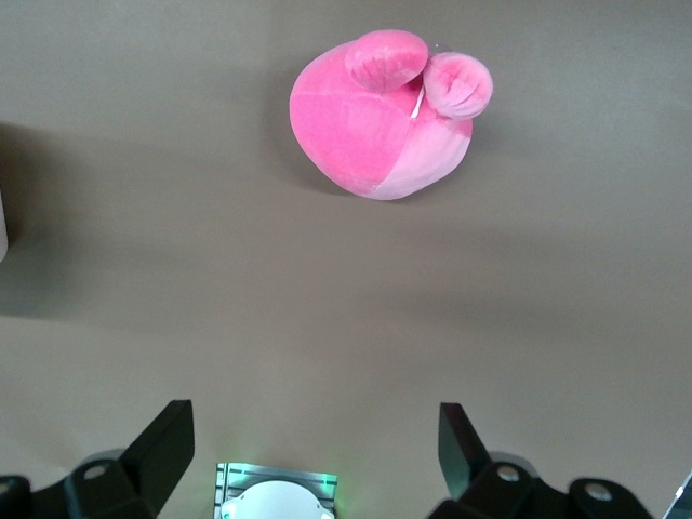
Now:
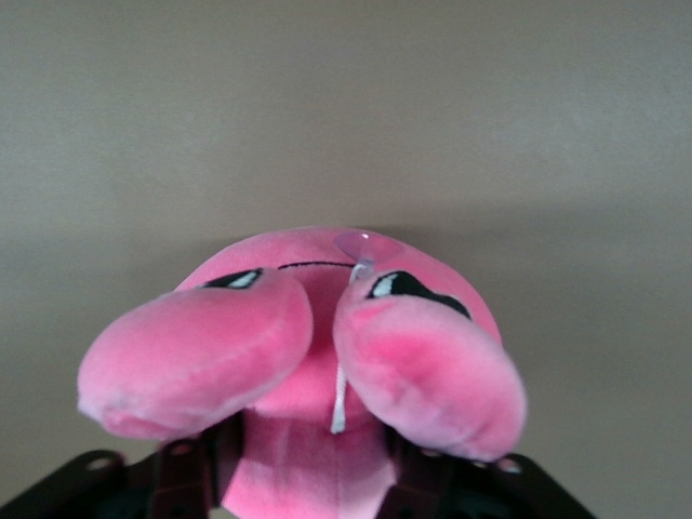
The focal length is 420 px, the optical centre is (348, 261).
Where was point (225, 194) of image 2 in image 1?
[337, 17]
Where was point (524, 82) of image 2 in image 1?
out of view
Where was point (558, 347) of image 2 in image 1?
[501, 161]
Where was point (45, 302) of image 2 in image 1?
[216, 60]
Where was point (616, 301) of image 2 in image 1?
[541, 140]
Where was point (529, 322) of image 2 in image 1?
[489, 141]
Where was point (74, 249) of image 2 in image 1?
[241, 30]
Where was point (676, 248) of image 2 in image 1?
[581, 115]
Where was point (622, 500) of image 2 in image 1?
[514, 266]
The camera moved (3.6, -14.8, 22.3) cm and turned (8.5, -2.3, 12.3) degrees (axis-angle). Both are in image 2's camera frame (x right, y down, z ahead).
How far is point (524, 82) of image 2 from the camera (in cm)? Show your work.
Same point in image 1: out of view, so can't triangulate
Depth by eye ≈ 26.2 cm
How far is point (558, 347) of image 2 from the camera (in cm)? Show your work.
Same point in image 1: (501, 161)
Lens distortion: small
With the camera's turn undone = (501, 161) rotated by (-8.5, 2.3, -12.3) degrees = (497, 192)
Parallax in y = 192 - 347 = -155 px
Pixels from centre = 192 - 261 = -69 px
Depth = (focal length × move down - pixels from centre × move ahead) / parallax = (420 × (-14.8) - (-69) × 22.3) / (-155) = (-6216 - (-1538.7)) / (-155) = -4677.3 / (-155) = 30.2 cm
